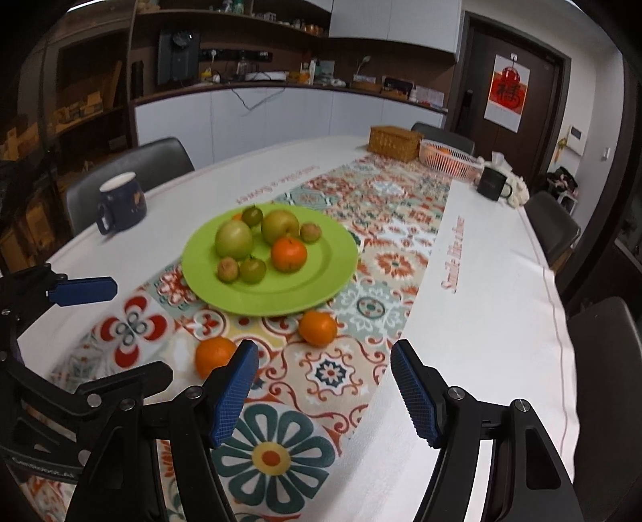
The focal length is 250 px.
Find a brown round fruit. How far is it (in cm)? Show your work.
Position in the image: (228, 267)
Opposite edges: (227, 256), (227, 283)
Size in the image = 283 - 256 = 27 px
Real size ≈ 2.9 cm
Depth = focal length · real size / size in the image = 250 · 2.9 / 27 = 26.9 cm
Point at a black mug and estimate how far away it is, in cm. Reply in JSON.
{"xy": [491, 185], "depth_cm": 61.0}
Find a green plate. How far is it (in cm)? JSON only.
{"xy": [331, 265], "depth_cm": 29.0}
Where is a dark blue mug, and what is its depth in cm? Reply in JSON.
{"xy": [121, 207], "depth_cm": 30.3}
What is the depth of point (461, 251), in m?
0.376
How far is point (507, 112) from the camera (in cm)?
130.4
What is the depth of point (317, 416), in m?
0.176
